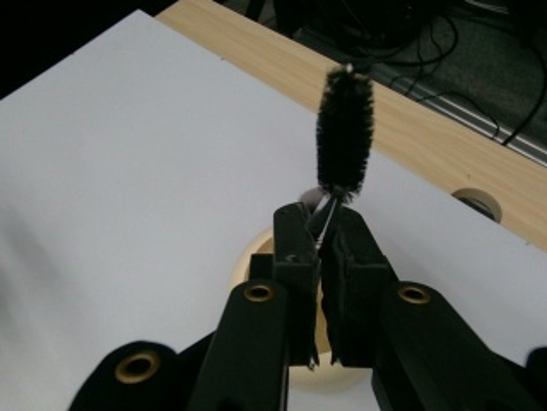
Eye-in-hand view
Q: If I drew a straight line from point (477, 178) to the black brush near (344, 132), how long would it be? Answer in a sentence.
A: The Euclidean distance from point (477, 178) to the black brush near (344, 132) measures 0.33 m.
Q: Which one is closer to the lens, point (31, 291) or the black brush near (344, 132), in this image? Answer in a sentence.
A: Between point (31, 291) and the black brush near (344, 132), the one closer to the camera is the black brush near (344, 132).
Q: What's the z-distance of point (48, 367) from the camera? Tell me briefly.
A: Along the camera's viewing axis, point (48, 367) is 0.31 m out.
